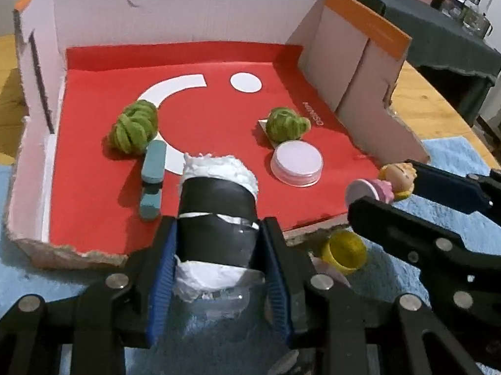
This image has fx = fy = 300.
What horizontal direction, left or right, takes the fuzzy green ball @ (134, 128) to the cardboard box @ (353, 53) in this picture?
=> right
The fuzzy green ball is the goal: which vertical direction on screen gets the cardboard box @ (353, 53) there?
=> down
With an aperture of 7 centimeters, is the gripper too narrow for the fuzzy green ball? True or false?
=> false
